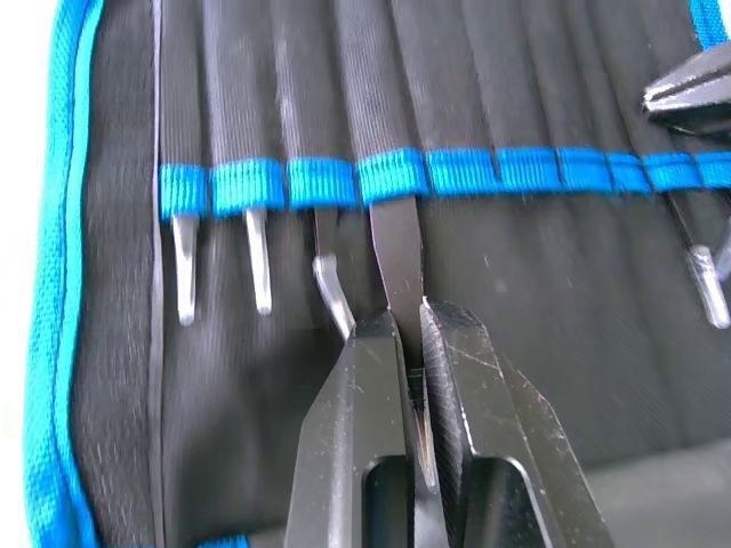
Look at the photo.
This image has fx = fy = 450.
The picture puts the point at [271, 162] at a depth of 10.9 centimetres.
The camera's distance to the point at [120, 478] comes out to 8.9 centimetres.
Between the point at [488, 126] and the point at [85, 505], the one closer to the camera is the point at [85, 505].
